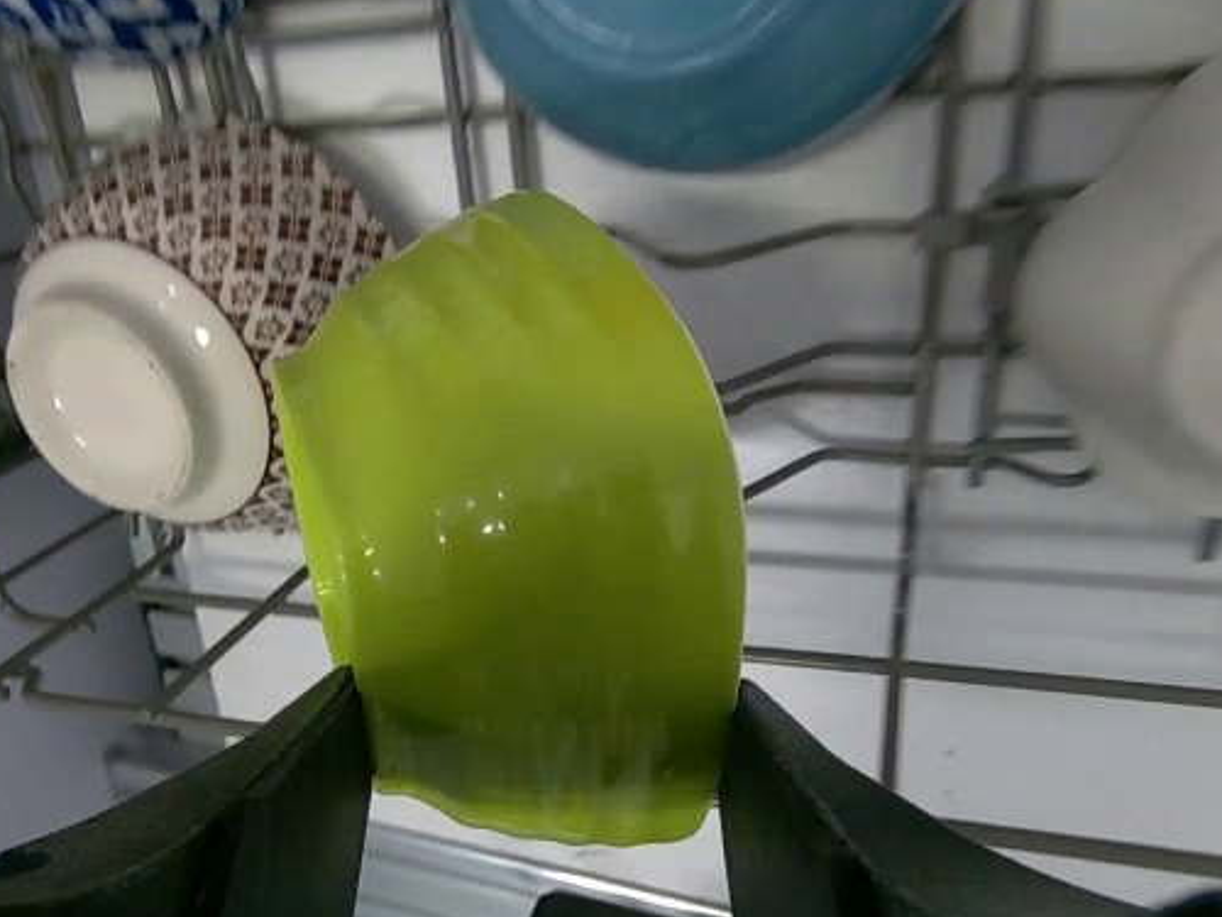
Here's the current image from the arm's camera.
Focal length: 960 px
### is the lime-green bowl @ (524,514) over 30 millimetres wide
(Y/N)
Y

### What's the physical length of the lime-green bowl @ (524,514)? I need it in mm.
96

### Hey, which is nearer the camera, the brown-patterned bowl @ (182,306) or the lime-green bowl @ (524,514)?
lime-green bowl

